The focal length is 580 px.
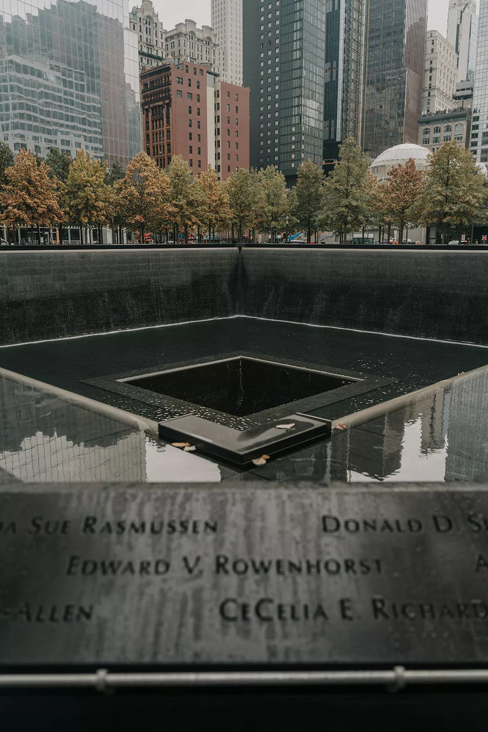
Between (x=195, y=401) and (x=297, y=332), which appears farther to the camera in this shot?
(x=297, y=332)

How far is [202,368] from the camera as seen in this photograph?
450 inches

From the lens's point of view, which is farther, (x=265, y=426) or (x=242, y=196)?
(x=242, y=196)

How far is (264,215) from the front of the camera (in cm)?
4466

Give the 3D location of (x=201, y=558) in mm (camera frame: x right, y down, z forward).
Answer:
(-215, 979, 2936)

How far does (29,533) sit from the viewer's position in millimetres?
3016

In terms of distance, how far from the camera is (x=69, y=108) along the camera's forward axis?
215ft

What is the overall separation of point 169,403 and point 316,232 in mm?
40928

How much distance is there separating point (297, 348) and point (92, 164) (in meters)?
28.0

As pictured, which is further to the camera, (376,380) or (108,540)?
(376,380)

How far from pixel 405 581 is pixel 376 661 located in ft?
1.34

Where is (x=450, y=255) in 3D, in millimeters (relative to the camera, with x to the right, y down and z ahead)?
(5730, -3072, 16000)

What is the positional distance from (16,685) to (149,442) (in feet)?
11.6

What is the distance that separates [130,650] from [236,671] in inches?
19.6

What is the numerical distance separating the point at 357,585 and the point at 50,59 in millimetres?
72302

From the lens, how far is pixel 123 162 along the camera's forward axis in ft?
238

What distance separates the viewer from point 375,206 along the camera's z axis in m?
39.9

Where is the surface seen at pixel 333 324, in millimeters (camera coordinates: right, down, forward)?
(2790, -1300, 17938)

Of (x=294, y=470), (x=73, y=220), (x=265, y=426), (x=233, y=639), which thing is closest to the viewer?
(x=233, y=639)

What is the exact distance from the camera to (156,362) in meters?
12.1

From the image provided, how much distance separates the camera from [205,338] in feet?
50.3

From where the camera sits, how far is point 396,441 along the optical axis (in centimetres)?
620

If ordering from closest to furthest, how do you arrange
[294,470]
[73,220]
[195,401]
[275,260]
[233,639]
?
[233,639], [294,470], [195,401], [275,260], [73,220]
